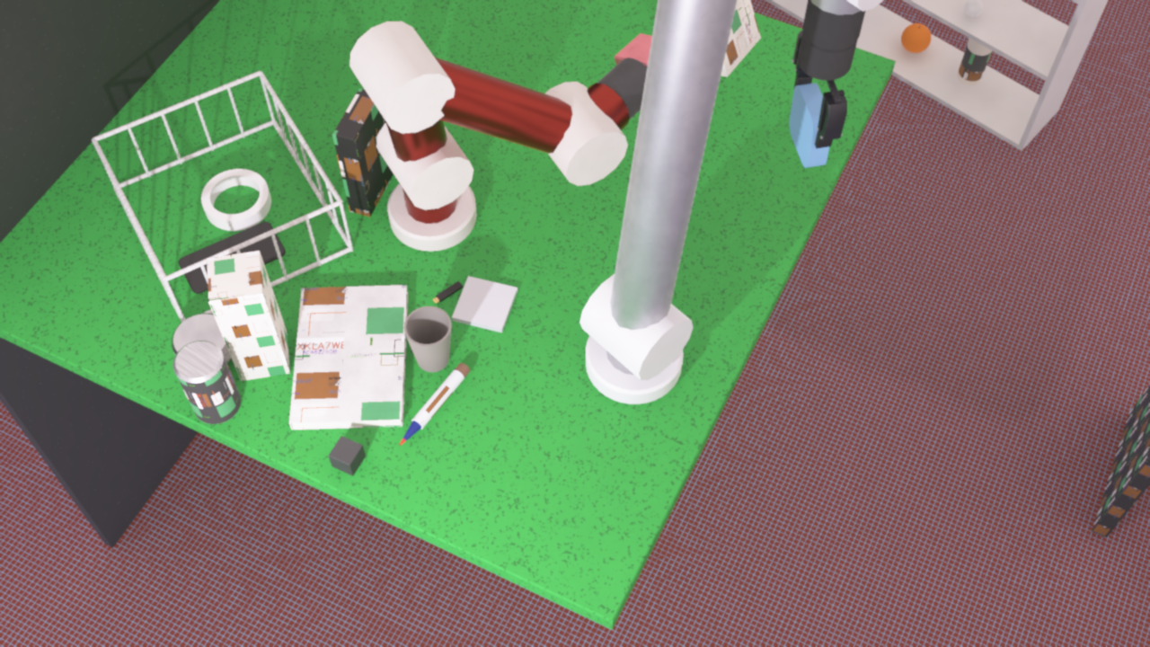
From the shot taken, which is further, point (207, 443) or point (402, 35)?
point (207, 443)

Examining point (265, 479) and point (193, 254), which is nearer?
point (193, 254)

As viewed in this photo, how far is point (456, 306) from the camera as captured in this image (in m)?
1.959

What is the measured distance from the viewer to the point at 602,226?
6.722 feet

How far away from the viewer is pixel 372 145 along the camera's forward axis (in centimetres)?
198.0

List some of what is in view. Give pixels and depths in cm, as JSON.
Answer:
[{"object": "plug", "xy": [447, 292], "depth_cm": 197.7}, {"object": "tray", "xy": [807, 124], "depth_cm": 179.6}]

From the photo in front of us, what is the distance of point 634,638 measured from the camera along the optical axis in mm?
2600

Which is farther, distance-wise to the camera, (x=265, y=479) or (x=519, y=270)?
(x=265, y=479)

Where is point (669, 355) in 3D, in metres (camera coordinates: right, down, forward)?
(0.130, 0.044, 1.832)

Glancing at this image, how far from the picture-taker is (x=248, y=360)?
186.1 centimetres

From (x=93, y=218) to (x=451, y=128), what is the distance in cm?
57.0

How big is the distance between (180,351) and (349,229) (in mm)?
367

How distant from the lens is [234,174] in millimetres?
2073

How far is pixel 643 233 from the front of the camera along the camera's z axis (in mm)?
1625

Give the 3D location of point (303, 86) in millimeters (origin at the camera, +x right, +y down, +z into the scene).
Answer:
(-447, -389, 2205)

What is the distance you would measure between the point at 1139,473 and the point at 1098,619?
0.328 m

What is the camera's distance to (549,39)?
7.426ft

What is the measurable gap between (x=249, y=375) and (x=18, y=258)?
1.421 feet
